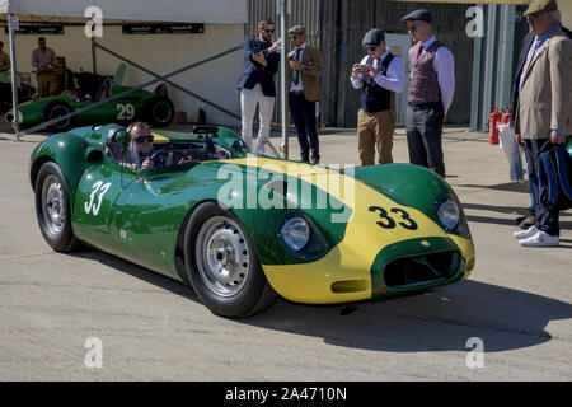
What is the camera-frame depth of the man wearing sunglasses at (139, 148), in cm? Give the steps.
Edges: (140, 121), (141, 169)
Physical size across the line of sight: about 33.2 cm
Apparent size = sqrt((141 - 140)^2 + (169 - 121)^2) = 48 px
Focal length: about 760 px
Depth = focal length * physical size / apparent size = 760 * 33.2 / 48 = 525.7 cm
